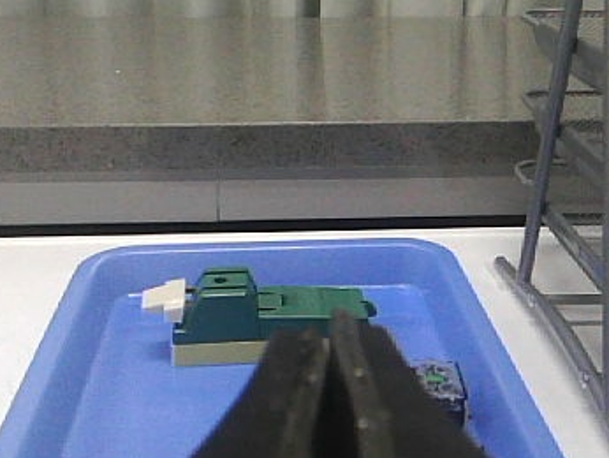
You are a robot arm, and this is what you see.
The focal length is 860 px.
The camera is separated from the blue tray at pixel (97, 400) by 49.9 cm.
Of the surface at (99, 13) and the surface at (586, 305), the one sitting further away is the surface at (99, 13).
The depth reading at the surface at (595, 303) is 58.2 cm.
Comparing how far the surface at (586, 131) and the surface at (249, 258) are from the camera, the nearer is the surface at (586, 131).
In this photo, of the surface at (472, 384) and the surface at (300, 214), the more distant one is the surface at (300, 214).
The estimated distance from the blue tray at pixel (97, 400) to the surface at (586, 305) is 32.5 cm.
